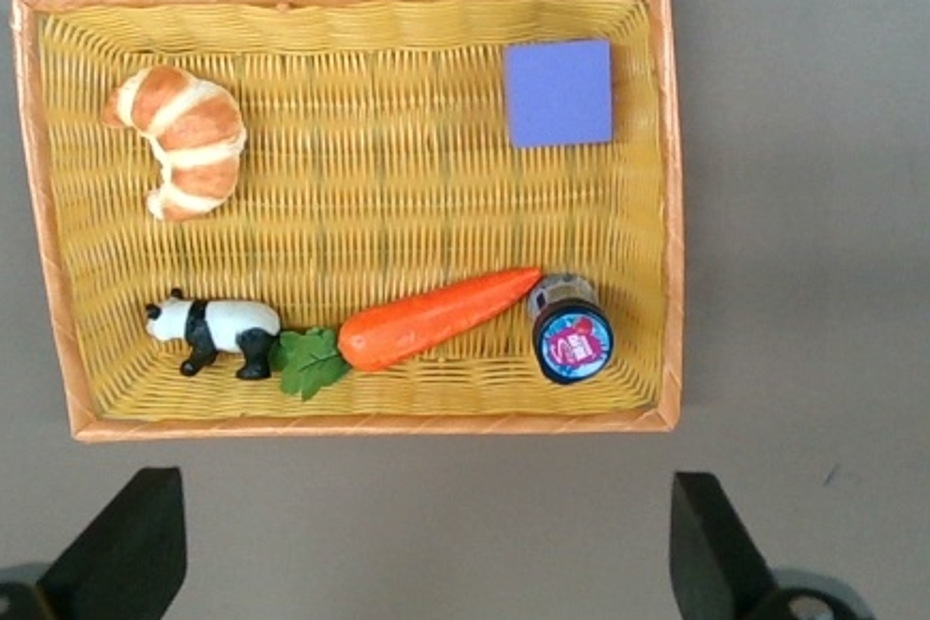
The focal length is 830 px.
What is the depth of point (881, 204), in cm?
57.4
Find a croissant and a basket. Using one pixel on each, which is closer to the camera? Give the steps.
Croissant: pixel (189, 122), depth ~ 51.2 cm
Basket: pixel (383, 189), depth ~ 56.8 cm
Depths: 51.2 < 56.8
Closer: croissant
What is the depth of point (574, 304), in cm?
50.2
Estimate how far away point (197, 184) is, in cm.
52.4
